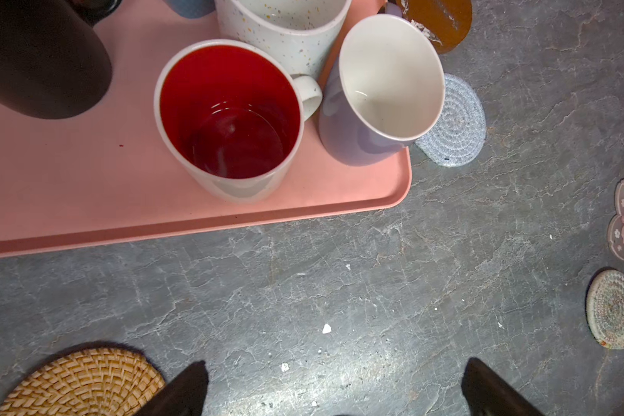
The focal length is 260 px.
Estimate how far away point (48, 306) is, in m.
0.190
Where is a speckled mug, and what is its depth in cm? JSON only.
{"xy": [267, 31], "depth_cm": 15.6}
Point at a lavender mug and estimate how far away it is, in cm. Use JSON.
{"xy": [385, 88], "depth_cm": 24.9}
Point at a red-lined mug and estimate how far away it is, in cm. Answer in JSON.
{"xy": [234, 109], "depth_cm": 22.5}
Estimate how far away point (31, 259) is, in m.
0.189
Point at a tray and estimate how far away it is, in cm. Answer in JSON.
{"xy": [77, 182], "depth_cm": 19.8}
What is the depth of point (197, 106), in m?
0.197
